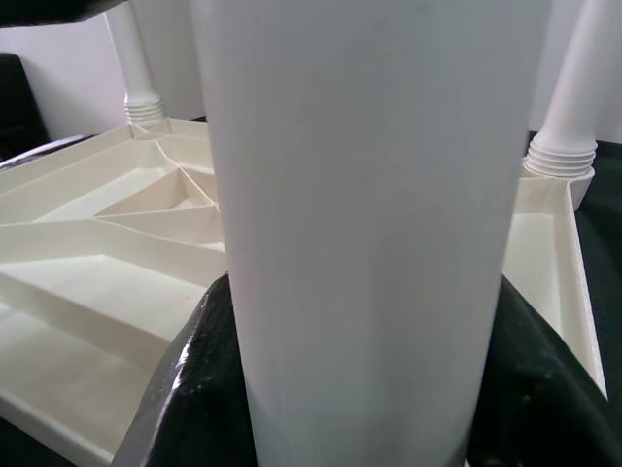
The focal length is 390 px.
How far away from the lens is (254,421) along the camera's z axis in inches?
2.38

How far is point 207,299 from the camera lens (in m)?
0.07

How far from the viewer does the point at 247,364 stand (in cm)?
5.8

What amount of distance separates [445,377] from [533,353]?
0.01 meters

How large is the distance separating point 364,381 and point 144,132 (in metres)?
0.45

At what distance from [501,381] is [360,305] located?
2.5 cm

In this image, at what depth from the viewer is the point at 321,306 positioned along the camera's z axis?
0.05 meters

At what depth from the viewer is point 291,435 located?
0.190 feet

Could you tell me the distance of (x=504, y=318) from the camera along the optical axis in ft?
0.20

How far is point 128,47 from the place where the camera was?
41.8cm

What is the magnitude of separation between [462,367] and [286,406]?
2.6cm

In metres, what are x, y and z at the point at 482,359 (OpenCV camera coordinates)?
(0.025, 0.019, 0.058)

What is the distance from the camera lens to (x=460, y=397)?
0.06 m

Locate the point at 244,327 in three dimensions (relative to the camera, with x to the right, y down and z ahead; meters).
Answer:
(-0.010, 0.014, 0.058)

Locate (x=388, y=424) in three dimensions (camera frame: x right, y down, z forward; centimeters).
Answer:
(1.1, 2.8, 5.5)

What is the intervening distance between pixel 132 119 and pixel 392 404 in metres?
0.46

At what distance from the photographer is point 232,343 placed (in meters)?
0.06
